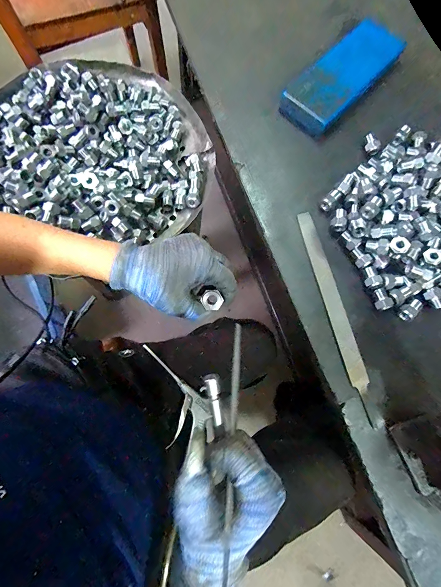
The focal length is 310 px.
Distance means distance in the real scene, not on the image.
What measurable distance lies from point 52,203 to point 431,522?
0.639 m

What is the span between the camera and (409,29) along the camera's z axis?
1.994 feet

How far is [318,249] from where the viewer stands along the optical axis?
1.456 feet

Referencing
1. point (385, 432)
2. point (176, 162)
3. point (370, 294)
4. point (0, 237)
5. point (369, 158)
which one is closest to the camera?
point (0, 237)

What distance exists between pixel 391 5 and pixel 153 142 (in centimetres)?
56.2

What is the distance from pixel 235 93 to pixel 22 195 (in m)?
0.375

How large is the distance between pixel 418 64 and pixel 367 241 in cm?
41.9

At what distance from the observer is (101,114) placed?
0.500 metres

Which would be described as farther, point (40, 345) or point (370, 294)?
point (40, 345)

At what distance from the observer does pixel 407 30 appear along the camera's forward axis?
608mm

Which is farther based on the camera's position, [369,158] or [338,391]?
[369,158]

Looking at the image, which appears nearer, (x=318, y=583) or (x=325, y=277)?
(x=325, y=277)

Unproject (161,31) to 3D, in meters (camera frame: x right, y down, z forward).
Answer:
(-0.161, -0.719, 0.842)

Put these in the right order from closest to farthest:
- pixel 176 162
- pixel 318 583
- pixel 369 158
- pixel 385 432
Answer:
1. pixel 385 432
2. pixel 369 158
3. pixel 176 162
4. pixel 318 583

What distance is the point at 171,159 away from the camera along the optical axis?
52.8cm

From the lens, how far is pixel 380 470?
1.247 ft

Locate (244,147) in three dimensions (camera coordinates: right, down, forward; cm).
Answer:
(3.9, -23.7, 49.7)

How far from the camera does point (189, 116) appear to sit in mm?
552

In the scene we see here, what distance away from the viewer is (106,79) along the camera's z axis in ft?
1.654

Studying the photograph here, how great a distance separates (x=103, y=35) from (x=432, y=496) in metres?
1.488

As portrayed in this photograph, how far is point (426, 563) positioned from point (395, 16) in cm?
90.4

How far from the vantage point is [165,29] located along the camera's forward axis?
0.842m

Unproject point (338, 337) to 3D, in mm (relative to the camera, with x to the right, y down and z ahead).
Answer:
(160, 60, 418)
